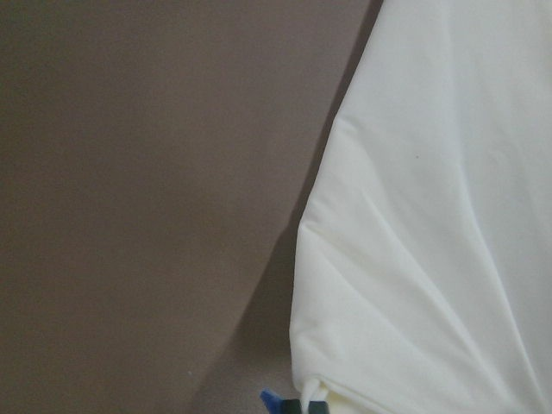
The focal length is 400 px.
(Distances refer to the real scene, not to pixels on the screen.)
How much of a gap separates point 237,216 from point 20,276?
111 mm

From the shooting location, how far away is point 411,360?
8.74 inches

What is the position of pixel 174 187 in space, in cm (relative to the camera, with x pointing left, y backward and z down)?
(5.4, -21.3, -1.2)

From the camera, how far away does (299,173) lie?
0.225 m

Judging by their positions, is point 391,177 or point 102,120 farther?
point 391,177

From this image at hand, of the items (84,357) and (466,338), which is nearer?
(84,357)

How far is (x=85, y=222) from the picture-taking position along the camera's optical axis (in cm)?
20.4

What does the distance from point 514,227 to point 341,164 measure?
0.113m

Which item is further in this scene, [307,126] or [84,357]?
[307,126]

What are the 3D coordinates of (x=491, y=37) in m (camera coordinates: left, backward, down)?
(-0.135, -0.252, -0.108)

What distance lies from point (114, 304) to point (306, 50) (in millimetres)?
173

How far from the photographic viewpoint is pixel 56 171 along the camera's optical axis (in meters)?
0.203

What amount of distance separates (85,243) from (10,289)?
4.1 centimetres

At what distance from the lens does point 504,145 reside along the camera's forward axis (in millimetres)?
245

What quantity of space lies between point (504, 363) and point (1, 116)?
0.307m

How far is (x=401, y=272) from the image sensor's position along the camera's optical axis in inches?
8.95

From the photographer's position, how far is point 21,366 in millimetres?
193

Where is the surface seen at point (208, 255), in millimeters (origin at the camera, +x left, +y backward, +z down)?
(36, -213, 25)

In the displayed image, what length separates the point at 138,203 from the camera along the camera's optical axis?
209mm

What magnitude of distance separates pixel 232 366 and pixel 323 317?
5.6cm

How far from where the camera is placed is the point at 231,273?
215 mm
